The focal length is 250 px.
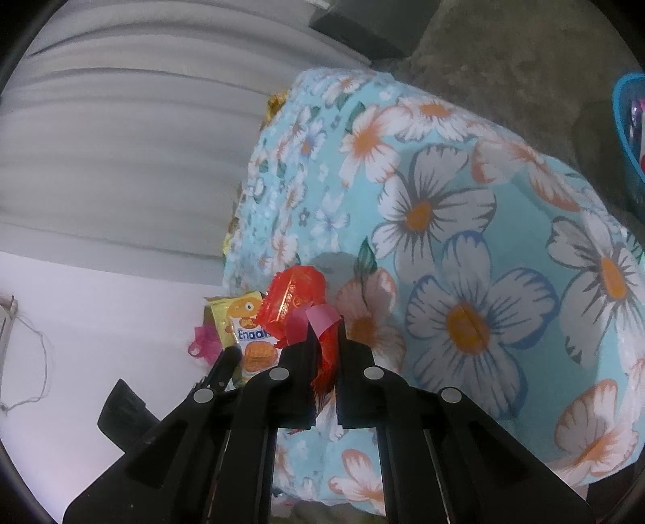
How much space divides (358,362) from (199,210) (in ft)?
4.116

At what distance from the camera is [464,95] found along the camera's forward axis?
470 millimetres

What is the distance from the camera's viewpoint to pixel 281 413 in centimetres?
6.5

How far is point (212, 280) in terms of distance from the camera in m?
1.370

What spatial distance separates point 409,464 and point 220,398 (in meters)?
0.063

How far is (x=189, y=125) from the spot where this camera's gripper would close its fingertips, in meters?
1.139

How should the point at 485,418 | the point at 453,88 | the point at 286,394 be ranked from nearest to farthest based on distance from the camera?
1. the point at 485,418
2. the point at 286,394
3. the point at 453,88

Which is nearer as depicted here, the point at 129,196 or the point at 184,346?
the point at 129,196

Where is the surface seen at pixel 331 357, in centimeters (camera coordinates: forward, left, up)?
(9.2, 0.0, -3.4)

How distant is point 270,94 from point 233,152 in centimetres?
31.7

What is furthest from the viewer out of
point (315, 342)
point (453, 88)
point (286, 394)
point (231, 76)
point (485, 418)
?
point (231, 76)

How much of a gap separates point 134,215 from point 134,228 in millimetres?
78

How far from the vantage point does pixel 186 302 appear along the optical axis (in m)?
1.221

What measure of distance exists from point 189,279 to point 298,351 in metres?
1.473

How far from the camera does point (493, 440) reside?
0.043 m

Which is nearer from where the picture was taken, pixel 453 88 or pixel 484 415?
pixel 484 415

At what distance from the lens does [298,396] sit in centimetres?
7.1

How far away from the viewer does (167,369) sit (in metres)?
1.122

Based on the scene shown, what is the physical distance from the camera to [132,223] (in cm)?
92.5

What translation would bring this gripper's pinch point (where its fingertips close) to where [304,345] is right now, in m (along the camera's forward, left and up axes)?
(-0.033, 0.012, 0.006)

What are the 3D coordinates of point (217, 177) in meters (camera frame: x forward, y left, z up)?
(1.021, 0.542, 0.444)

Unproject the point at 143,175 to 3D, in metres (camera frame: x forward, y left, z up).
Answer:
(0.827, 0.878, 0.441)

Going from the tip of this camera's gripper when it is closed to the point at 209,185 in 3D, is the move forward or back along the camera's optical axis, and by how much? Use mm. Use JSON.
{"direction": "forward", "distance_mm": 897}

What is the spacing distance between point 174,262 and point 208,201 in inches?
16.78

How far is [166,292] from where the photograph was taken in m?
1.158

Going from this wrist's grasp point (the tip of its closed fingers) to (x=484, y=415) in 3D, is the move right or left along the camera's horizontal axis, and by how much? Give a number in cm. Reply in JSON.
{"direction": "right", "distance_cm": 4.4}

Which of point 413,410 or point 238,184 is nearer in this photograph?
point 413,410
